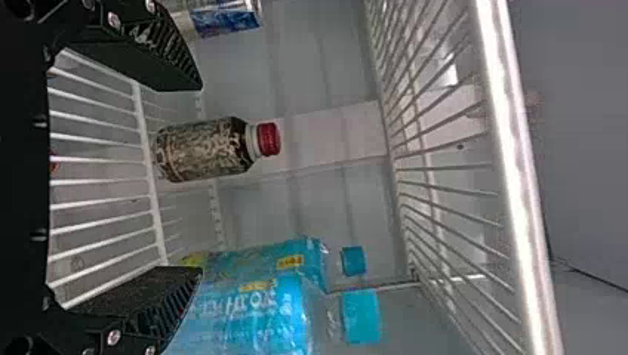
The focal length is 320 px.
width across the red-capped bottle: 58 mm
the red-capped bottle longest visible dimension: 130 mm
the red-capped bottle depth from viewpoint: 332 mm
